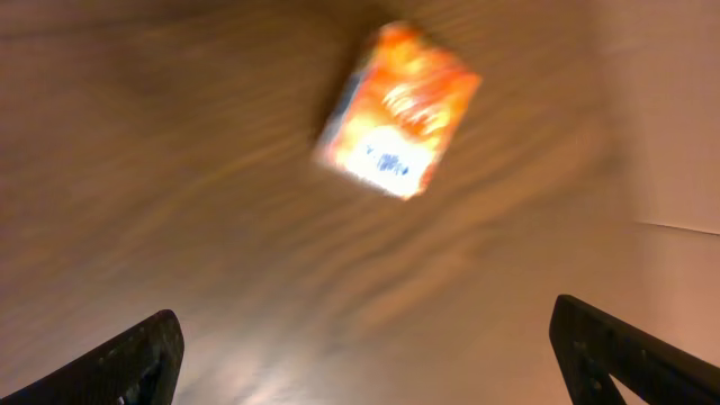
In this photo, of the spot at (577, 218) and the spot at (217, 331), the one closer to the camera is the spot at (217, 331).
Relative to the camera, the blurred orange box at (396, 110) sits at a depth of 7.0 inches.
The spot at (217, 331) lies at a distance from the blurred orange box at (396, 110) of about 5.7 inches.
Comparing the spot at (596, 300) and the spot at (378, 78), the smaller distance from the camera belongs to the spot at (378, 78).
